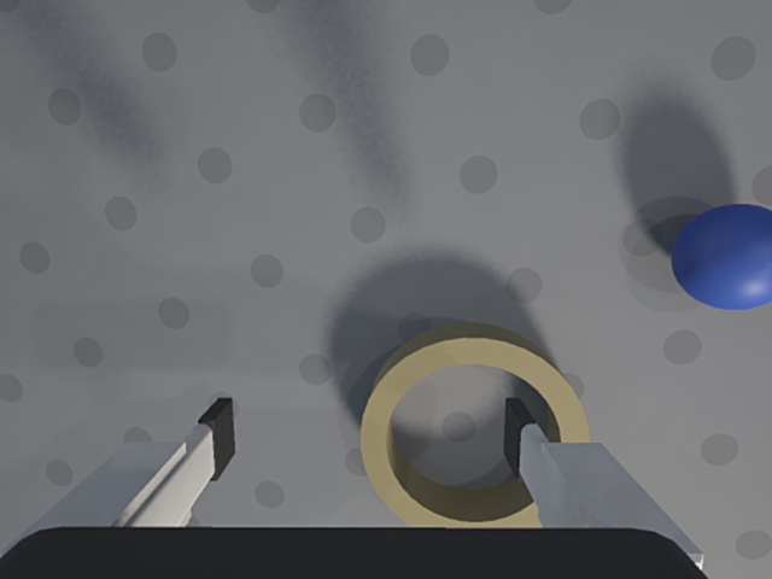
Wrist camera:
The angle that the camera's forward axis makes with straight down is 13 degrees.
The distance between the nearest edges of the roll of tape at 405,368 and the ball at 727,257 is 5.9 cm.
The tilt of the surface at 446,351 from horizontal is 0 degrees.
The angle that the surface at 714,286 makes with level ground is 51 degrees.
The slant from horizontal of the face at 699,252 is 63 degrees.
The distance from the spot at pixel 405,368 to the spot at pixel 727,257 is 12.7 cm.
